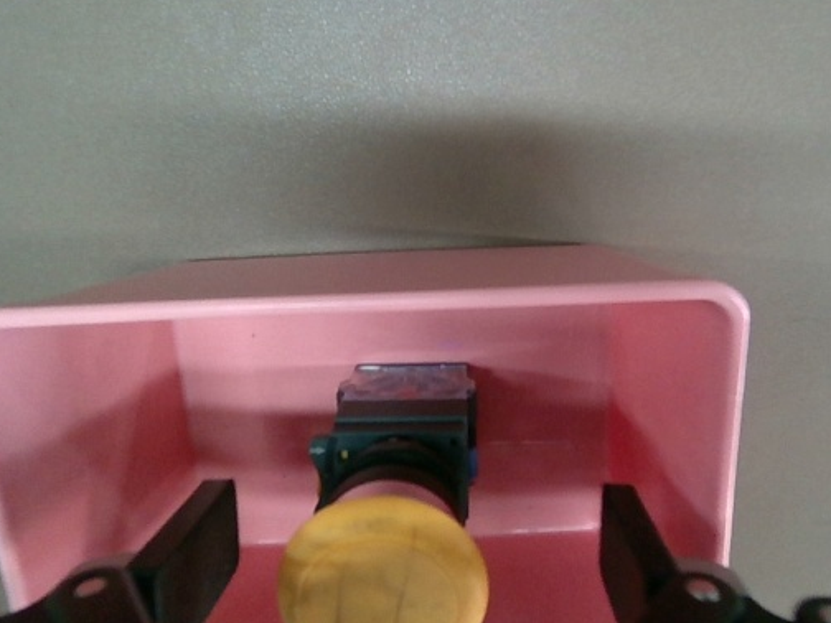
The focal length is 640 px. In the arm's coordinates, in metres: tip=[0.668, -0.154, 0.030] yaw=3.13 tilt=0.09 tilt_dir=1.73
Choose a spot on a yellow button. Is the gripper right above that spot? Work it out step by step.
Yellow button: pixel (384, 580)
Spot straight below the gripper: (425, 501)
Offset right in the image ~ -0.005 m
Offset up in the image ~ 0.016 m (measured in the arm's xy plane; from this camera angle, the point appears below the landing spot)
Image right, in the arm's axes = (cos(yaw), sin(yaw)) = (cos(3.13), sin(3.13)) = (-1.000, 0.012)
Image up, in the arm's axes = (-sin(yaw), cos(yaw)) = (-0.012, -1.000)
Move = offset right * image right + offset up * image up = -0.005 * (-1.000, 0.012) + 0.016 * (-0.012, -1.000) = (0.005, -0.016) m
Goal = tip + move = (0.668, -0.154) + (0.005, -0.016) = (0.673, -0.170) m
Length of the move = sqrt(0.005**2 + (-0.016)**2) = 0.017 m
Lined up (within 0.02 m)? 0.017 < 0.02, so yes
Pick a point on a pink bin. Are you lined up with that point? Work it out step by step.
Pink bin: pixel (678, 366)
Spot straight below the gripper: (425, 501)
Offset right in the image ~ 0.058 m
Offset up in the image ~ 0.041 m
Image right, in the arm's axes = (cos(yaw), sin(yaw)) = (cos(3.13), sin(3.13)) = (-1.000, 0.012)
Image up, in the arm's axes = (-sin(yaw), cos(yaw)) = (-0.012, -1.000)
Move = offset right * image right + offset up * image up = 0.058 * (-1.000, 0.012) + 0.041 * (-0.012, -1.000) = (-0.058, -0.040) m
Goal = tip + move = (0.668, -0.154) + (-0.058, -0.040) = (0.610, -0.194) m
Length of the move = sqrt((-0.058)**2 + (-0.040)**2) = 0.070 m
Lined up (within 0.02 m)? 0.070 >= 0.02, so no
